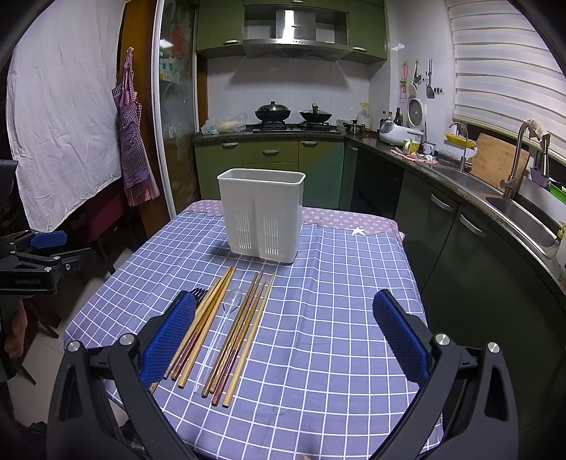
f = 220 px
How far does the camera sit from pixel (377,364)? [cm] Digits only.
22.8
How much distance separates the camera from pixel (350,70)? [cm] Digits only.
175.5
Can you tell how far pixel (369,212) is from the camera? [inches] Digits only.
54.8
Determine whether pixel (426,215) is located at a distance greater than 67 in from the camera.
No
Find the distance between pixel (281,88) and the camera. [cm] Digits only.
185.1
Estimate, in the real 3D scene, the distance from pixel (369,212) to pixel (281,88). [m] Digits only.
1.519
